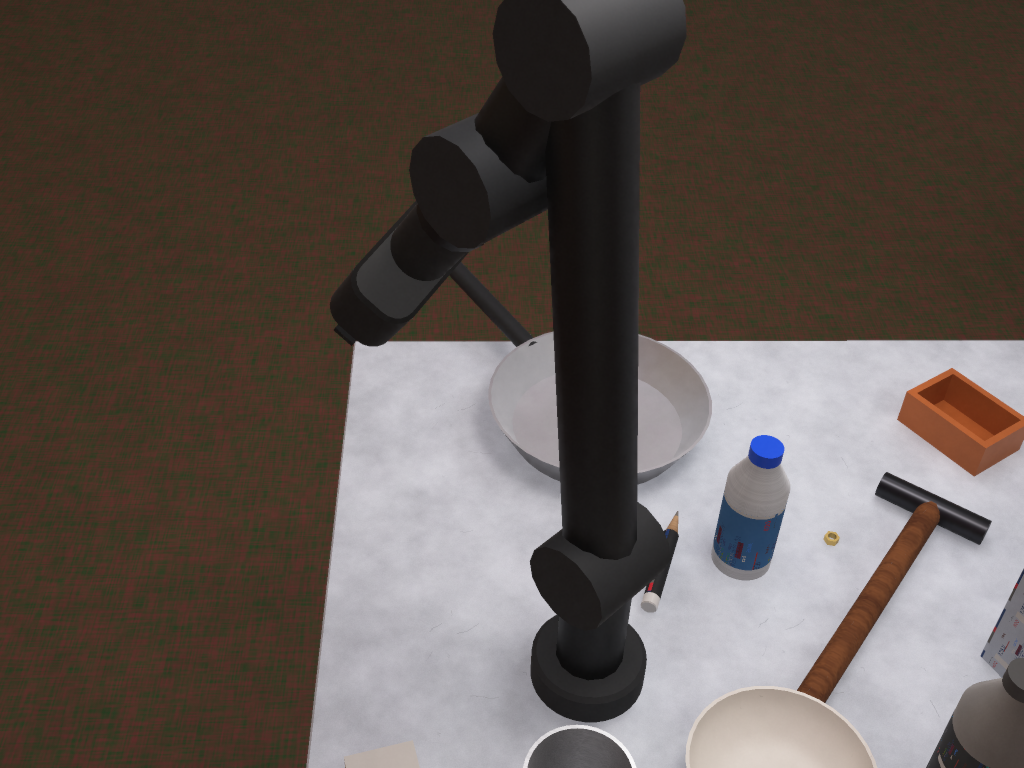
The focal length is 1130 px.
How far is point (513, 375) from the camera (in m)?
1.259
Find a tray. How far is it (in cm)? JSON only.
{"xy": [967, 413], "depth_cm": 126.0}
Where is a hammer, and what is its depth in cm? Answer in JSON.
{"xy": [889, 575], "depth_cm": 105.6}
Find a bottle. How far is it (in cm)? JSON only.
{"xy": [752, 511], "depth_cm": 101.8}
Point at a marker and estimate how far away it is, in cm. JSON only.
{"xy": [659, 583], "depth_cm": 105.4}
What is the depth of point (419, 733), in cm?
94.5
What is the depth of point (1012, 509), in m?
1.159
